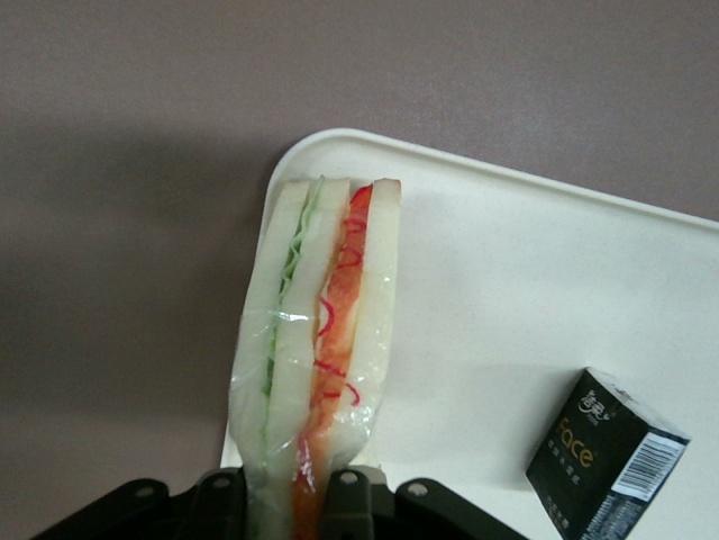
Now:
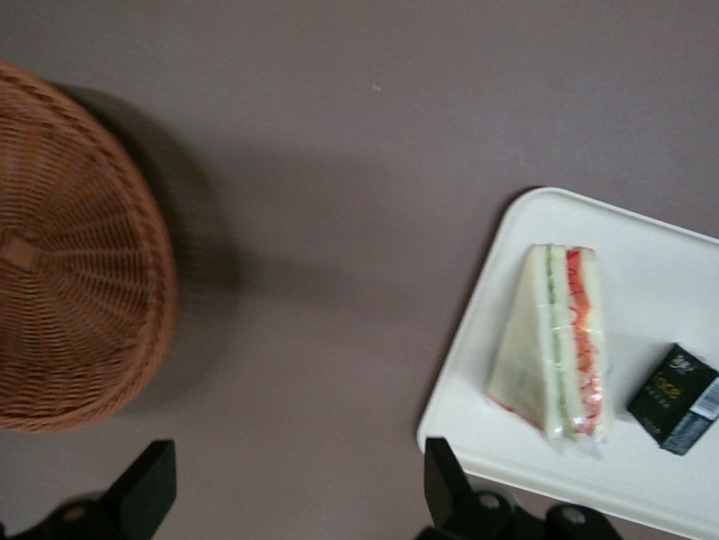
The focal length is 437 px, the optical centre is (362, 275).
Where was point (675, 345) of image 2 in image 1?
[585, 373]
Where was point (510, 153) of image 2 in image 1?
[265, 75]
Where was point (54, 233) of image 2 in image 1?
out of view
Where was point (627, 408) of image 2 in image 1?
[526, 475]
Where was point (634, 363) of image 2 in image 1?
[528, 407]
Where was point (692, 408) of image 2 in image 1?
[615, 487]
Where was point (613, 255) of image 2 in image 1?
[470, 240]
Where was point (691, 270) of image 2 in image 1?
[594, 253]
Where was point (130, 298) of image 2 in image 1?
out of view
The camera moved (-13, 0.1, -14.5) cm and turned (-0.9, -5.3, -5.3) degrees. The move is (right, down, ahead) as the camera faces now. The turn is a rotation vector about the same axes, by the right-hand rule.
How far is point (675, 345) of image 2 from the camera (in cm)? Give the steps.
Match in image 1: (585, 373)
Lens distortion: small
Without the rotation = (585, 373) rotated by (0.9, 5.3, 5.3) degrees = (627, 394)
Shift in y = 394 - 345 = 49 px
Pixels from centre = 394 - 275 = 119 px
Depth = (focal length * move down - pixels from centre * move ahead) / shift = (437 * 0.1 - 119 * (-14.5)) / 49 = (43.7 - (-1725.5)) / 49 = 1769.2 / 49 = 36.1 cm
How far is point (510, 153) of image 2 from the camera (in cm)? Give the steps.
Match in image 1: (265, 75)
Lens distortion: small
Without the rotation = (265, 75) rotated by (0.9, 5.3, 5.3) degrees = (325, 63)
Shift in x = 325 - 510 = -185 px
Pixels from centre = 325 - 362 = -37 px
Depth = (focal length * move right - pixels from centre * move ahead) / shift = (437 * (-13) - (-37) * (-14.5)) / (-185) = (-5681 - 536.5) / (-185) = -6217.5 / (-185) = 33.6 cm
